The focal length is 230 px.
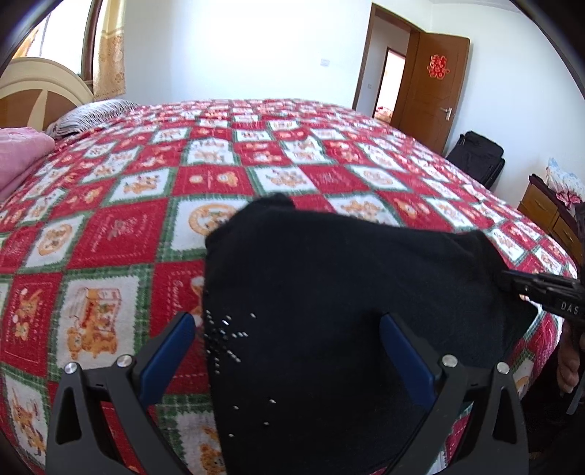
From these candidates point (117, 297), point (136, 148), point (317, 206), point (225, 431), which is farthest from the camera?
point (136, 148)

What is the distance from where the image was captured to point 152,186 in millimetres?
230

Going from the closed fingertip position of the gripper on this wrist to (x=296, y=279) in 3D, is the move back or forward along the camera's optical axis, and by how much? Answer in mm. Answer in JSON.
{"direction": "back", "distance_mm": 25}

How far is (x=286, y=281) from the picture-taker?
0.106 meters

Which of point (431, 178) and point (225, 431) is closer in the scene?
point (225, 431)

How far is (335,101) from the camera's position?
2.064 meters

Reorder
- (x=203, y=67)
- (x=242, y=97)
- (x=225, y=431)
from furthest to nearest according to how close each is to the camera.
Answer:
(x=242, y=97) > (x=203, y=67) > (x=225, y=431)

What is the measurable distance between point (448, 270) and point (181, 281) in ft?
0.628

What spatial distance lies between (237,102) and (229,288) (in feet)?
3.676

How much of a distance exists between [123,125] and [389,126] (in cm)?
118.9

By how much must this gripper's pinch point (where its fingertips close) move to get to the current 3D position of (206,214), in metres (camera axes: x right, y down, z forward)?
(-0.075, -0.068, 0.072)

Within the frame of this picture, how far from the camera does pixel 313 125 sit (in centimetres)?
56.2

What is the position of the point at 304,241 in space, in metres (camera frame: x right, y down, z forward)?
(0.010, -0.004, 0.111)

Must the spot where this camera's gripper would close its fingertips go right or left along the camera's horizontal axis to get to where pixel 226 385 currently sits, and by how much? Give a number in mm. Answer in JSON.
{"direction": "left", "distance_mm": 26}

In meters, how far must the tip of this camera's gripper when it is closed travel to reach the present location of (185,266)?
0.079

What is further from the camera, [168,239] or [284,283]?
[168,239]

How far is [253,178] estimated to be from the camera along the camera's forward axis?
0.922ft

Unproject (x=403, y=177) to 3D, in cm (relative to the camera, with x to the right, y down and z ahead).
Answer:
(23.1, -14.0, 37.7)

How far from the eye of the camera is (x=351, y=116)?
0.929 meters

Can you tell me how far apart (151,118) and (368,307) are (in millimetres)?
852

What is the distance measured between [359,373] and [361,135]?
0.658 meters

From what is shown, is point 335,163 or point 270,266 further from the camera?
point 335,163

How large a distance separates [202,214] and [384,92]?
5.054 metres

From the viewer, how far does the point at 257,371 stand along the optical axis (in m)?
0.088

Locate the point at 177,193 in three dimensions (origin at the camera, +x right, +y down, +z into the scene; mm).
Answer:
(-120, -63, 224)

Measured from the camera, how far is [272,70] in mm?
1695

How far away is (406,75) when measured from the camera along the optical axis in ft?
6.372
